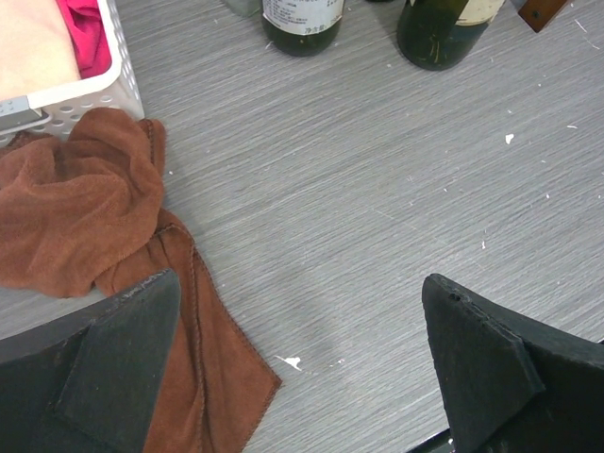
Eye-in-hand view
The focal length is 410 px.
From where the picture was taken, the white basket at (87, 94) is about 11 in away.
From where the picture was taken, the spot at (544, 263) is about 14 in away.
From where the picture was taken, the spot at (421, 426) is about 13 in away.
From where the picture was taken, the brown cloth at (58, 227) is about 11 in away.
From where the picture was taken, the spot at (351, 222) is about 14 in away.
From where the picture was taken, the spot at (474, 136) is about 15 in away.
